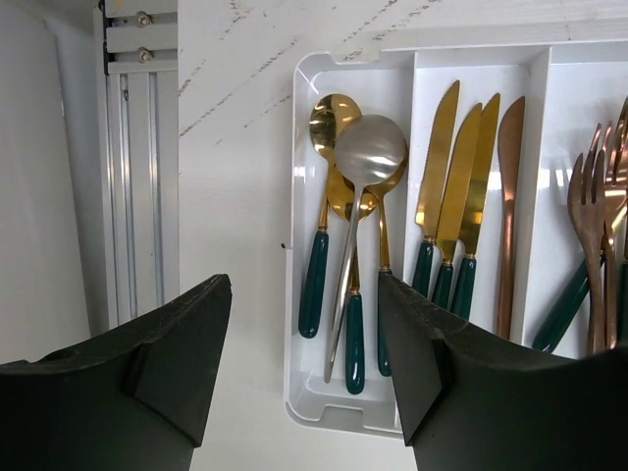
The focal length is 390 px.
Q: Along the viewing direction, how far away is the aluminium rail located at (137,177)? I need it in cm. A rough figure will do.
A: about 35 centimeters
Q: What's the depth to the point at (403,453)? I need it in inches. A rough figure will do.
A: about 13 inches
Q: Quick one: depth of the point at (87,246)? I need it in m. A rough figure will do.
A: about 0.40 meters
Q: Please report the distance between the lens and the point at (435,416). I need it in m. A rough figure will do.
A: about 0.08 meters
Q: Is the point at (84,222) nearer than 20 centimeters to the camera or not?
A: no
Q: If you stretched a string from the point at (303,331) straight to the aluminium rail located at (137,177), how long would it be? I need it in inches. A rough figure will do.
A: about 8 inches
